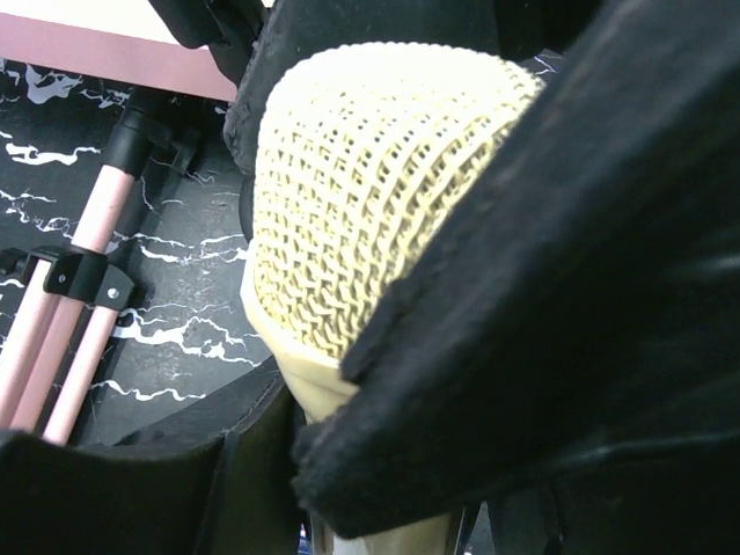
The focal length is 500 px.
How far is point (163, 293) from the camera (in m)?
0.326
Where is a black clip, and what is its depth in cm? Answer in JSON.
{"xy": [86, 279], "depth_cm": 29.4}
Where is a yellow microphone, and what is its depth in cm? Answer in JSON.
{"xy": [389, 119], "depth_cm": 6.1}
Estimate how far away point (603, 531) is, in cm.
5.4
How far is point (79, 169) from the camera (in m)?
0.344
